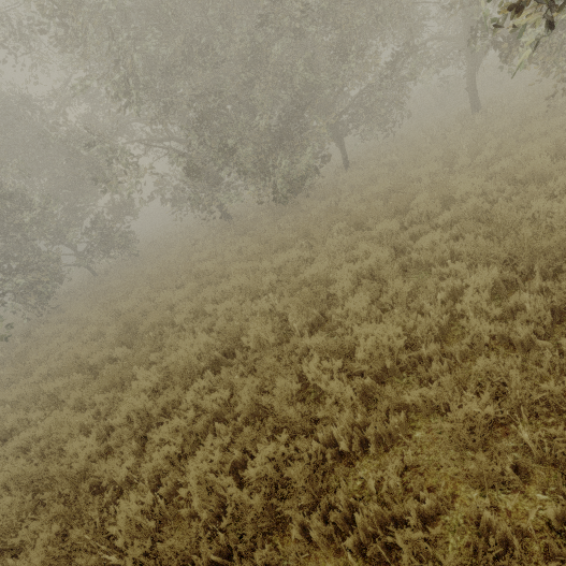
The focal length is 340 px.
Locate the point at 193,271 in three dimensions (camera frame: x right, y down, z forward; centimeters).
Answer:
(-324, -41, 1265)

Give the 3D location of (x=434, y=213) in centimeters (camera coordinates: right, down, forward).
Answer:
(349, -160, 790)

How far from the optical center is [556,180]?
648 cm

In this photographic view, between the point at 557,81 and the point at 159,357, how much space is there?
12066mm

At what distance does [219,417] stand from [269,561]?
8.04ft

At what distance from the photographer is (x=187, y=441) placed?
193 inches

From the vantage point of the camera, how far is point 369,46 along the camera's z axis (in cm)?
1550

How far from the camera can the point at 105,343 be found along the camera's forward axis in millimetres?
9866

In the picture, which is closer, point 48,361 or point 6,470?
point 6,470

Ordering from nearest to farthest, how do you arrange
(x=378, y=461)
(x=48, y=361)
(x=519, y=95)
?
(x=378, y=461), (x=48, y=361), (x=519, y=95)

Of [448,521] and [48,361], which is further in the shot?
[48,361]

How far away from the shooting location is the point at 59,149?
761 inches

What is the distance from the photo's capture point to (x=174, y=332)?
355 inches

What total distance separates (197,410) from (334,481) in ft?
8.91

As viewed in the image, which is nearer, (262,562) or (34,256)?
(262,562)

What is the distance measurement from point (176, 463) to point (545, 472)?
4.16 meters

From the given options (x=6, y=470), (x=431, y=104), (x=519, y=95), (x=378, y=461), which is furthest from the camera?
(x=431, y=104)

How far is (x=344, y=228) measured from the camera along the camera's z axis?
9636mm

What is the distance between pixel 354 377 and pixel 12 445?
693cm

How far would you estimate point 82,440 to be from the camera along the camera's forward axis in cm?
605

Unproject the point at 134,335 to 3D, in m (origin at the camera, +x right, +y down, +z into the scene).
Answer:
(-4.49, 1.61, 10.48)

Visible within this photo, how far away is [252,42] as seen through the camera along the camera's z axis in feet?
37.7

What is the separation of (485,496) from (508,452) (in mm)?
494
